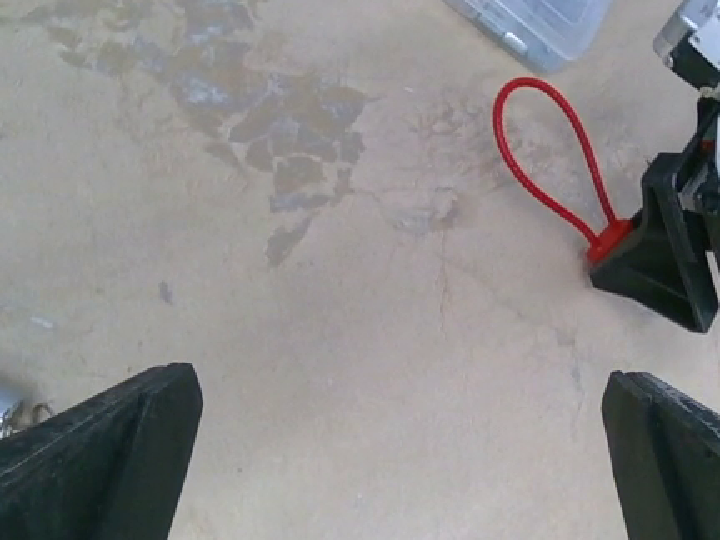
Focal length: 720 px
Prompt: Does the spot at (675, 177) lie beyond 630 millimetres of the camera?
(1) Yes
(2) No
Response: (2)

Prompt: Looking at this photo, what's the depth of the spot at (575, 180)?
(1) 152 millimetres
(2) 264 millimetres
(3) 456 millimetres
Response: (3)

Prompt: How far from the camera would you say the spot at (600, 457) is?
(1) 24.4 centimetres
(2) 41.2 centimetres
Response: (2)

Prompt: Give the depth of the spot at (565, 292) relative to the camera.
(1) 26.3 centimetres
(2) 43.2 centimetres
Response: (2)

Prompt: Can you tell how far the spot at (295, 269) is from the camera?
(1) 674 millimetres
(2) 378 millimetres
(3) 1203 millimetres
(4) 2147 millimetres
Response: (2)

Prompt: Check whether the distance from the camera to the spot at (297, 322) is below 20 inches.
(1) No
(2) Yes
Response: (2)

